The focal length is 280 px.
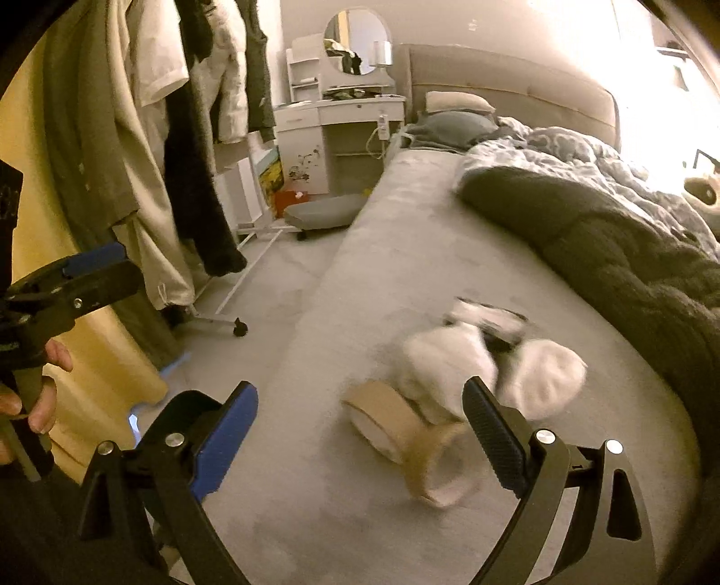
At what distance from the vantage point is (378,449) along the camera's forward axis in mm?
161

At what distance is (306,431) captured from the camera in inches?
7.00

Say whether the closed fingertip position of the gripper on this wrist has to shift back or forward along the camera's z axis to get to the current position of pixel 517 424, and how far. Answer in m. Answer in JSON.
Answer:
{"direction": "back", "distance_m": 0.056}

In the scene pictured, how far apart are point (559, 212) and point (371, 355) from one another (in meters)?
0.29

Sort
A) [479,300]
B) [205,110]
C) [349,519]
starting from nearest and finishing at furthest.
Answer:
[349,519]
[479,300]
[205,110]

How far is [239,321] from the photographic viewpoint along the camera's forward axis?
838mm

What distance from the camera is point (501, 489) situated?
127 millimetres

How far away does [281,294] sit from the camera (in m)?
1.01

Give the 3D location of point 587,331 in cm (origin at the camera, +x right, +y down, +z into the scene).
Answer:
(23.2, 2.9, 21.1)

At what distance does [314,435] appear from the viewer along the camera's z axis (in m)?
0.17

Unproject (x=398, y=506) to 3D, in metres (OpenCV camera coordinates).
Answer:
(0.023, 0.121, 0.131)

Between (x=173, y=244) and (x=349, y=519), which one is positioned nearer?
(x=349, y=519)

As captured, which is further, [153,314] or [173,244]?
[153,314]

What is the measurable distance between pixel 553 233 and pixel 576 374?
0.720 ft

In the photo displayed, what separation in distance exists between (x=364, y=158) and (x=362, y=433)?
5.636ft

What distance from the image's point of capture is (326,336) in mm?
252

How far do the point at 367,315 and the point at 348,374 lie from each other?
0.07 metres

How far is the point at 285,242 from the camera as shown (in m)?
1.33

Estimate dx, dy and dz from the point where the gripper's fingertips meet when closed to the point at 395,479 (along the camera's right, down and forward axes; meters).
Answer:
(0.021, 0.073, 0.016)

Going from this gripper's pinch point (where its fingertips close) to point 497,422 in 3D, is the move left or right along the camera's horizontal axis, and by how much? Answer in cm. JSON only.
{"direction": "right", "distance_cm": 4.4}

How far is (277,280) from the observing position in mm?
1084

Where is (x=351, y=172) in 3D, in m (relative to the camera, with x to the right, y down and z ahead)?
(-0.057, -0.847, 1.657)

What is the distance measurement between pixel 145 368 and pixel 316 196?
1.39 meters

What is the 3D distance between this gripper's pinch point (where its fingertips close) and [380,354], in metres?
0.10

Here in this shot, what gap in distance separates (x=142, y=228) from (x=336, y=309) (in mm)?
505

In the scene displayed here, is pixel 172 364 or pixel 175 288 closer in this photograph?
pixel 175 288

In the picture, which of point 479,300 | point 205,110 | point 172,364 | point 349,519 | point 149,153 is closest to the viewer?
point 349,519
